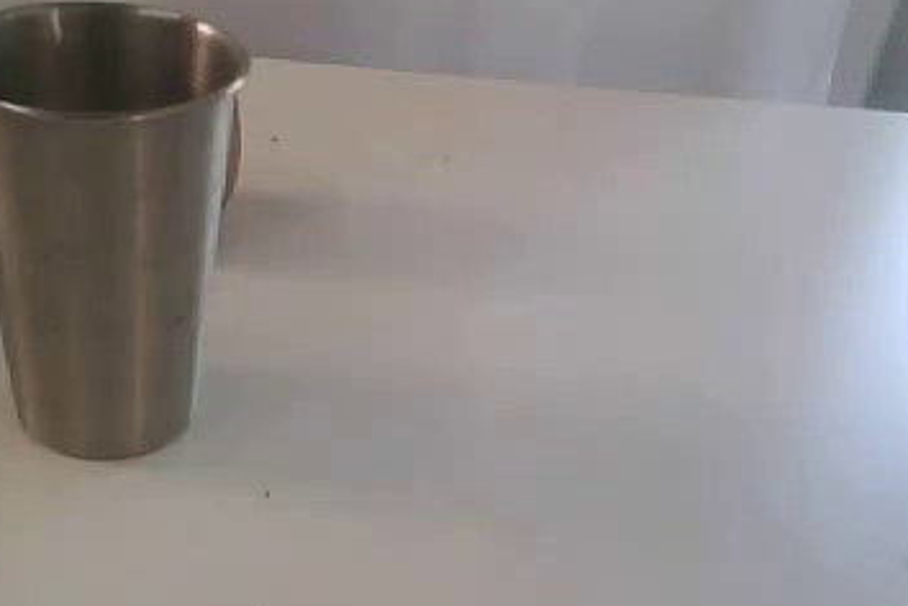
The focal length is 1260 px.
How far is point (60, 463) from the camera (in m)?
0.405
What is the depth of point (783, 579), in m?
0.374
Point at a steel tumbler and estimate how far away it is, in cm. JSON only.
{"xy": [96, 227], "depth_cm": 34.3}
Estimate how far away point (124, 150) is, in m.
0.328
